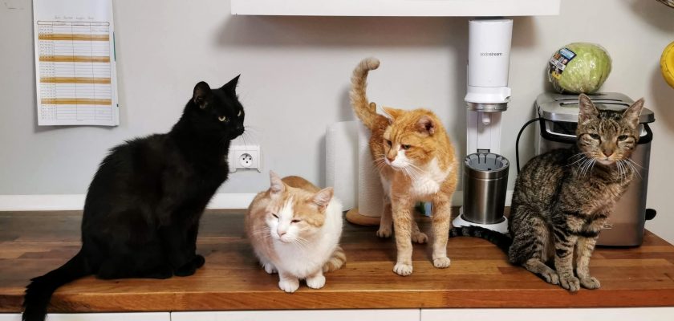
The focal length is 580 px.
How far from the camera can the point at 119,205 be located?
1.33m

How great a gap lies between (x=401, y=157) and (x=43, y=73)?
1.17m

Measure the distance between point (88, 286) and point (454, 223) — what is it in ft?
3.31

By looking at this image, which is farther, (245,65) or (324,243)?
(245,65)

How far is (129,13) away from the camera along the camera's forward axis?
5.70ft

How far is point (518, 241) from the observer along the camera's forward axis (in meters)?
1.43

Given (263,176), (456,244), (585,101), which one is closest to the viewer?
(585,101)

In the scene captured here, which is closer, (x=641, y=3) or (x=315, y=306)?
(x=315, y=306)

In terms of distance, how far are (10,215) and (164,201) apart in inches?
31.7

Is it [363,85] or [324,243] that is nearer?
[324,243]

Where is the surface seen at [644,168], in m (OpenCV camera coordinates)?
(0.79, 0.02, 1.48)

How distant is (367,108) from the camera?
5.27ft

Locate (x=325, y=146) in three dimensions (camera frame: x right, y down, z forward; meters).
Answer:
(-0.04, -0.04, 1.85)

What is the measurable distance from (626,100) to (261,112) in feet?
3.46

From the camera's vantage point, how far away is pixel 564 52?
167 cm

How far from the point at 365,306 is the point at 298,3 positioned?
0.82 meters

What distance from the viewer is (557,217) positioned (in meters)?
1.36

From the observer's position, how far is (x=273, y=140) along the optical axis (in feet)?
6.06

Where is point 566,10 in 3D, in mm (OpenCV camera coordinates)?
(696, -455, 1745)

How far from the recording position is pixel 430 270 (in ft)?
4.66

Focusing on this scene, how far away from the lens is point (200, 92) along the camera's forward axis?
1.33 meters

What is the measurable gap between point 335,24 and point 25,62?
3.16 ft

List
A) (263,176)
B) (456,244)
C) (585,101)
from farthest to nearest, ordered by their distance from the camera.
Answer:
(263,176) > (456,244) > (585,101)
